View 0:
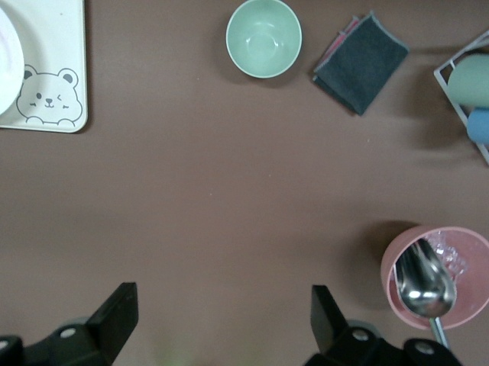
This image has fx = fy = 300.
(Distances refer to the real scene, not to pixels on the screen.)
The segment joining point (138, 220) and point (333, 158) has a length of 0.39 m.
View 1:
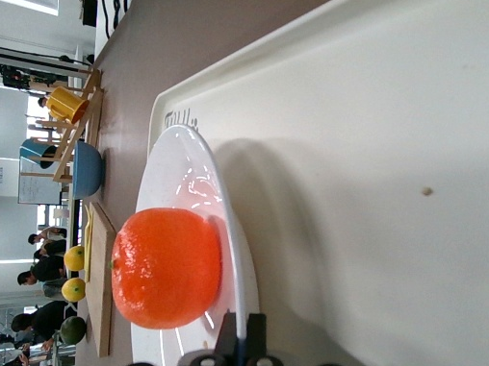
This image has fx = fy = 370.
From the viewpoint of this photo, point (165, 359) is 0.27 m away.
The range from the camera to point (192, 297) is 0.19 m.
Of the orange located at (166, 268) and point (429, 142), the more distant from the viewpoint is the orange located at (166, 268).
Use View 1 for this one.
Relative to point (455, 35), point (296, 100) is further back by 0.07 m.
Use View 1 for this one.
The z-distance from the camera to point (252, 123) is 0.21 m.
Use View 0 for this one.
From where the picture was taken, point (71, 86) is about 0.52 m away.
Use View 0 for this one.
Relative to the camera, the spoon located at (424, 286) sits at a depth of 0.53 m.
